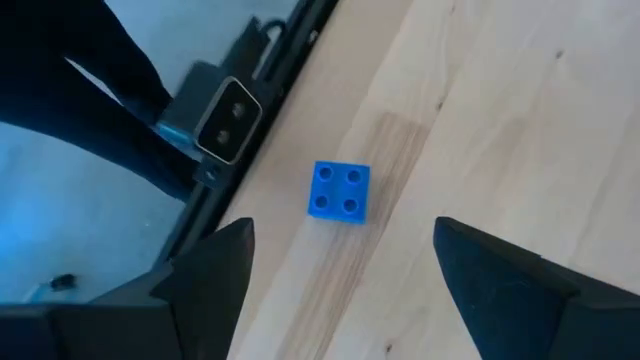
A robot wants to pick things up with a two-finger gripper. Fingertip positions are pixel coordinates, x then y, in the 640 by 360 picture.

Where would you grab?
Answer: [[298, 190], [388, 199]]

